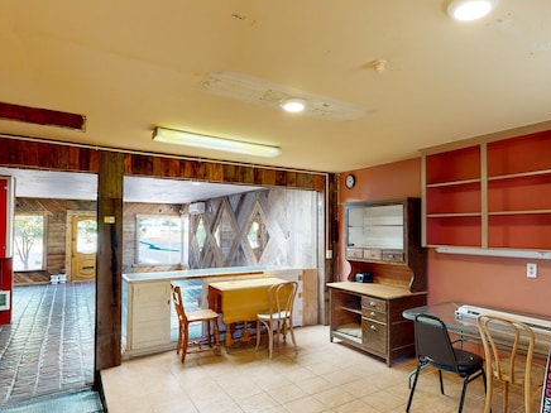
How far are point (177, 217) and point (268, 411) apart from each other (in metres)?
9.30

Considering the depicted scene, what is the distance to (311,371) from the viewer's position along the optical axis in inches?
134

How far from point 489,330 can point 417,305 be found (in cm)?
132

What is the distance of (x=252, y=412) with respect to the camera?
2.61 metres

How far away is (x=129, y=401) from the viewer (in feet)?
8.89

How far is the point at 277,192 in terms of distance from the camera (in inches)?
253

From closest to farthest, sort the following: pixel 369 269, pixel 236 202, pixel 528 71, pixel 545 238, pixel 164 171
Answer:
pixel 528 71 → pixel 545 238 → pixel 164 171 → pixel 369 269 → pixel 236 202

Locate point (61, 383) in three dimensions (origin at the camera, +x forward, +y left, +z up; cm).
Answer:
(312, 215, -177)

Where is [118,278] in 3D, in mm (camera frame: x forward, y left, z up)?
(3351, 1661, -759)

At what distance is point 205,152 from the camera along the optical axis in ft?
12.0

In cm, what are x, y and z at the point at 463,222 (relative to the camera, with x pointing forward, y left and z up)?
(366, -195, -18)

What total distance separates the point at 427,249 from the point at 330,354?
1660 mm

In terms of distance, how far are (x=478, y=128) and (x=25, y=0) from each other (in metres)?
3.22

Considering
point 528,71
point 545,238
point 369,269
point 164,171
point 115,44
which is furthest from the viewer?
point 369,269

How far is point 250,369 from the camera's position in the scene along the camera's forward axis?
11.2ft

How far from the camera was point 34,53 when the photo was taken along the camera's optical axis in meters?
1.57

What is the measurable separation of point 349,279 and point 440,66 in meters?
3.33

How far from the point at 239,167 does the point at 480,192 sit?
2644mm

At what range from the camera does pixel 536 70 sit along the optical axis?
1940 millimetres

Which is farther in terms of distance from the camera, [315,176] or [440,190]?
[315,176]

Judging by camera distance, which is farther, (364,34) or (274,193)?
(274,193)

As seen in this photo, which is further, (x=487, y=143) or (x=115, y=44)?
(x=487, y=143)

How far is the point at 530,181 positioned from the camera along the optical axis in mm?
3158
